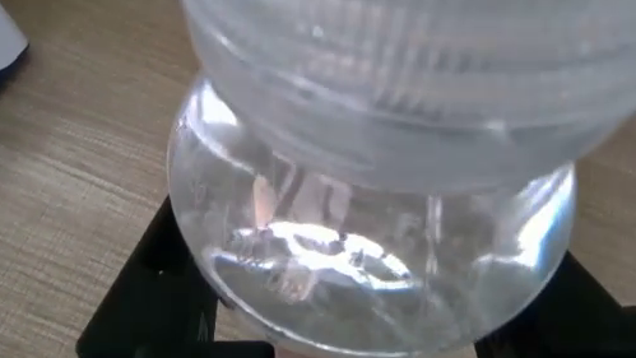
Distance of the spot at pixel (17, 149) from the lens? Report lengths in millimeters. 202mm
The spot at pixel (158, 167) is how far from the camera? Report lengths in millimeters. 214mm
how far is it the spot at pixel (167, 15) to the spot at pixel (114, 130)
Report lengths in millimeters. 85mm
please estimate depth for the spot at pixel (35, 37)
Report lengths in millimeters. 226mm
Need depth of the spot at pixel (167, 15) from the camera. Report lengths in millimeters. 250mm
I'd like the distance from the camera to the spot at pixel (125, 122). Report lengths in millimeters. 219mm
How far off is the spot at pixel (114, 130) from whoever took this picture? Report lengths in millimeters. 216mm
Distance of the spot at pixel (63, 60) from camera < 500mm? Yep
